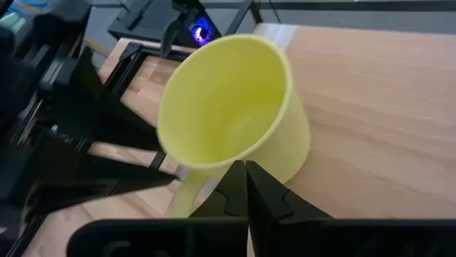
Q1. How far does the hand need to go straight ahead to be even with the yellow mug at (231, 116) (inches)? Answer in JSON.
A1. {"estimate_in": 3.5}

